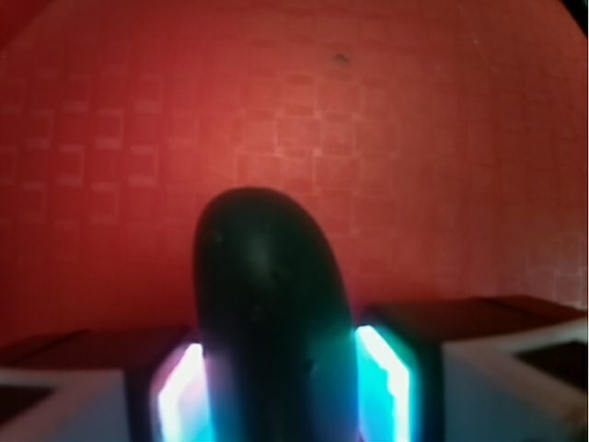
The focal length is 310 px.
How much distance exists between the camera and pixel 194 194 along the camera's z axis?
0.075 m

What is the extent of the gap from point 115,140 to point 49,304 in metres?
0.046

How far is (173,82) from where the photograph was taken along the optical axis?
76 millimetres

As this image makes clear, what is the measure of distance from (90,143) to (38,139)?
1.5 cm

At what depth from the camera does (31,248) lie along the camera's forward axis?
0.075 metres

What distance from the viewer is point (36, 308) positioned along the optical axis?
0.244 ft

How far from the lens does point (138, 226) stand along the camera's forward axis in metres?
0.075

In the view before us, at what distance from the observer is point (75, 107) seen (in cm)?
7.5

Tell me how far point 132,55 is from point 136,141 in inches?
0.90

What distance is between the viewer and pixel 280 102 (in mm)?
76

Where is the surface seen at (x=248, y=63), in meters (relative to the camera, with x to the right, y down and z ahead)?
(-0.008, -0.041, 0.076)

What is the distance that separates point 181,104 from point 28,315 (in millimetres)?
68

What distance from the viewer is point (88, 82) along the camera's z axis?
75mm

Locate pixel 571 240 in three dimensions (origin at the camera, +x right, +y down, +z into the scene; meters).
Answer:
(0.081, 0.004, 0.077)

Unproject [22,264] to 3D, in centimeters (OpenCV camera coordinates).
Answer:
(-6.8, 1.0, 7.5)

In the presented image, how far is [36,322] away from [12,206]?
31 millimetres

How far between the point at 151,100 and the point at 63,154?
0.027 m

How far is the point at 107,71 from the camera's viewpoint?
7.5 centimetres
